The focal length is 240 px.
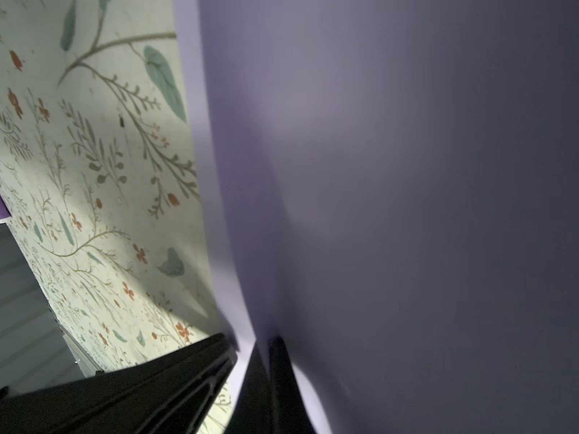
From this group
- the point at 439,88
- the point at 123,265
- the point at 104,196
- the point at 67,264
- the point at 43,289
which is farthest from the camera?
the point at 43,289

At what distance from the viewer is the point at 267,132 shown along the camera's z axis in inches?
2.51

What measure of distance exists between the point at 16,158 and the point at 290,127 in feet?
0.870

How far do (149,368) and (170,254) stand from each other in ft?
0.150

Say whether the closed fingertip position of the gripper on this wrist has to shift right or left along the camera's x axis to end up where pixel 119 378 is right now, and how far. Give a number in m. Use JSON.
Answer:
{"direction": "left", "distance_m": 0.055}

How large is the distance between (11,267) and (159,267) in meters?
0.518

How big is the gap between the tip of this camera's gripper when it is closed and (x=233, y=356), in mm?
24

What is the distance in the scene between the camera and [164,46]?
0.070 m

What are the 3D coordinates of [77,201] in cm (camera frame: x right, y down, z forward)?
(-14.3, -1.0, 15.3)

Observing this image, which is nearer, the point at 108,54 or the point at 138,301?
the point at 108,54

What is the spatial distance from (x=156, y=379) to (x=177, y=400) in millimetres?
10

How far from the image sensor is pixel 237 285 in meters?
0.097

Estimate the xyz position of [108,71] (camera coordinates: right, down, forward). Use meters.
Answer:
(-0.069, -0.052, 0.087)

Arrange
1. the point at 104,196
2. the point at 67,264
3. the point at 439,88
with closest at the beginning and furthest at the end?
the point at 439,88 → the point at 104,196 → the point at 67,264

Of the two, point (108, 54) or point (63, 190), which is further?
point (63, 190)

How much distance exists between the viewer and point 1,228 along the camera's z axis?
0.381 metres

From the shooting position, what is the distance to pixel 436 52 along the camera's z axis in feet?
0.148

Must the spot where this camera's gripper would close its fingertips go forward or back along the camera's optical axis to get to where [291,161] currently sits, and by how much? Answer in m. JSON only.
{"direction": "back", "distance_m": 0.032}

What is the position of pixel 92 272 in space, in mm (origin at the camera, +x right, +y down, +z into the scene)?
(-170, 44, 198)

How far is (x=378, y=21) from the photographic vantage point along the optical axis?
0.046 m

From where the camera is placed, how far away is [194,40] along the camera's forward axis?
0.209 feet

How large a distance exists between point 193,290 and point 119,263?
0.249 feet

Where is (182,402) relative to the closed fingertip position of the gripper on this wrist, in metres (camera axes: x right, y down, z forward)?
(-0.032, 0.013, -0.010)

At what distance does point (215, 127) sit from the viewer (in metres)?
0.072

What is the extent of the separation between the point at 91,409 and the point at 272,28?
4.43 inches

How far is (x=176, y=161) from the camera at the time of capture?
87 millimetres

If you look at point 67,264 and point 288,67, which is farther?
point 67,264
